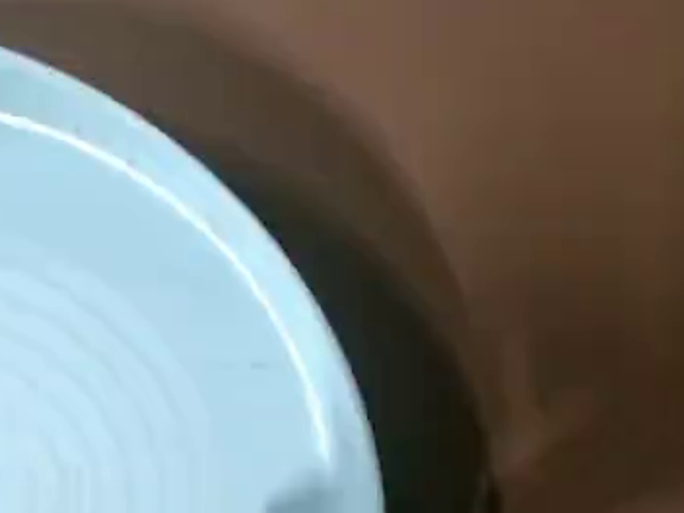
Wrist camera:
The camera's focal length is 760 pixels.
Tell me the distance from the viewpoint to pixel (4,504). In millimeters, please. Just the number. 162
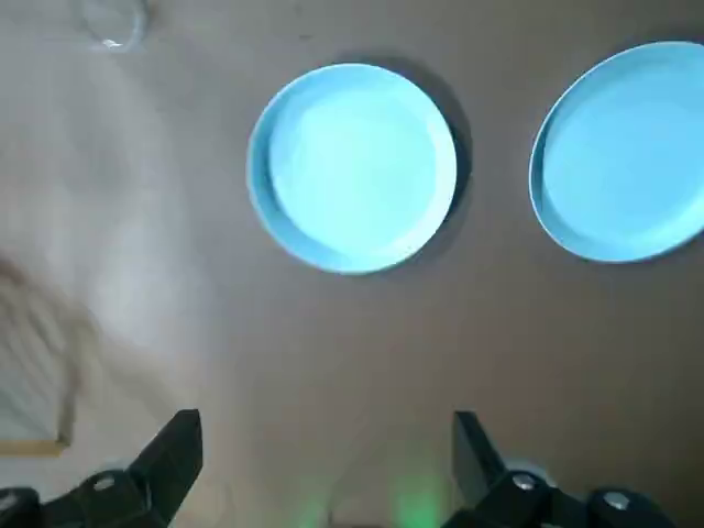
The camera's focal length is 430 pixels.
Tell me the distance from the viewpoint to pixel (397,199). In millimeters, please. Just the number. 402
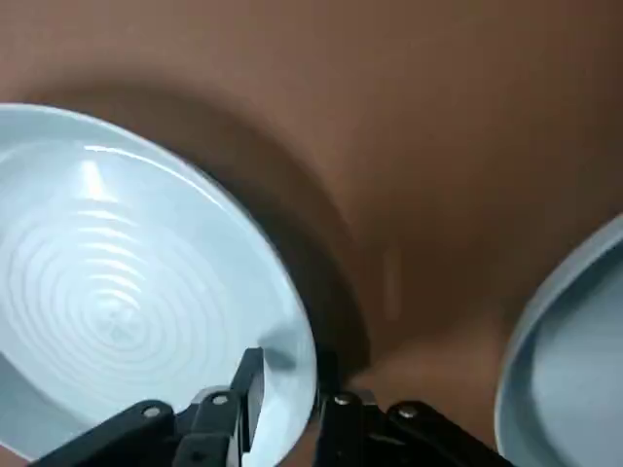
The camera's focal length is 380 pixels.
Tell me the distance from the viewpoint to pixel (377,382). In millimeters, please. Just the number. 163
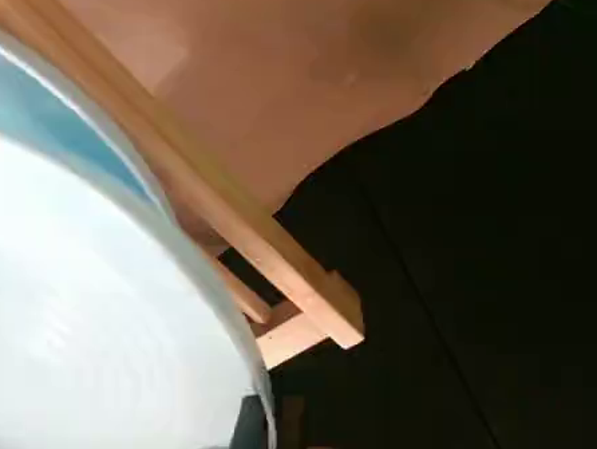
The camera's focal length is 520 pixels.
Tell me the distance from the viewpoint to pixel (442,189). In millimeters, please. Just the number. 663
